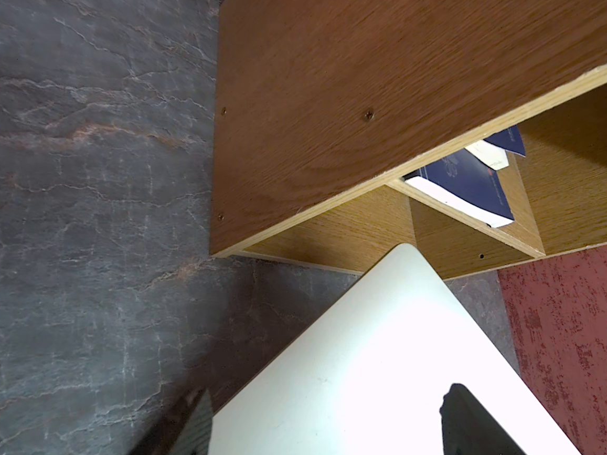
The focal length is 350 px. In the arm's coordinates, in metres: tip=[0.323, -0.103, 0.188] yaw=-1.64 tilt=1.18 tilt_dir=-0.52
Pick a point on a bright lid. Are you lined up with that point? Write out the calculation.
Bright lid: pixel (342, 380)
Going straight down, the gripper lands at: (97, 410)
Offset right in the picture ≈ 0.078 m
Offset up in the picture ≈ 0.012 m
Picture right, in the arm's axes = (cos(yaw), sin(yaw)) = (cos(-1.64), sin(-1.64)) = (-0.069, -0.998)
Picture up, in the arm's axes = (-sin(yaw), cos(yaw)) = (0.998, -0.069)
Move = offset right × picture right + offset up × picture up = 0.078 × (-0.069, -0.998) + 0.012 × (0.998, -0.069) = (0.007, -0.079) m
Goal = tip + move = (0.323, -0.103) + (0.007, -0.079) = (0.330, -0.182) m
Distance to move = √(0.007² + (-0.079)²) = 0.079 m
Lined up (within 0.02 m)? 0.079 ≥ 0.02, so no
